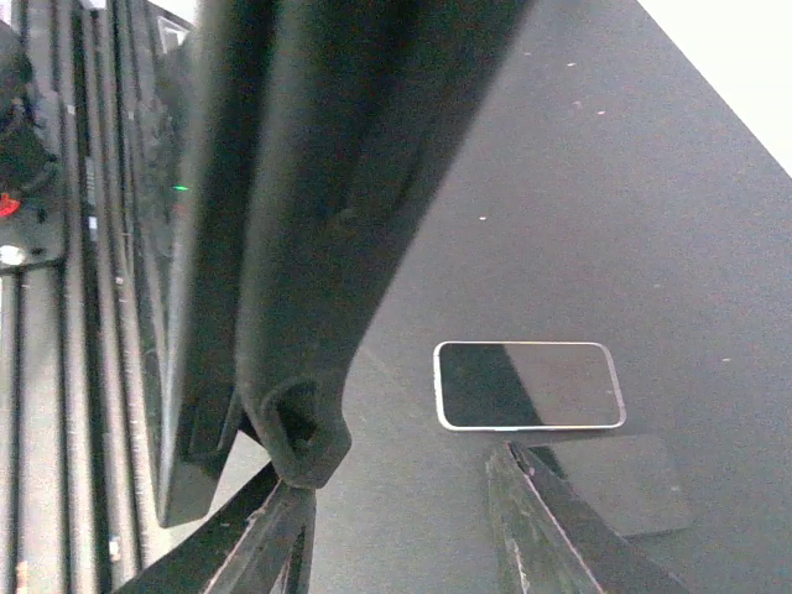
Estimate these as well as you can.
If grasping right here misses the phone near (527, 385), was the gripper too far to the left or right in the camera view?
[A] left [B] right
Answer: [A]
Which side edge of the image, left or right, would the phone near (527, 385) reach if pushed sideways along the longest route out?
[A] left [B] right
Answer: [A]
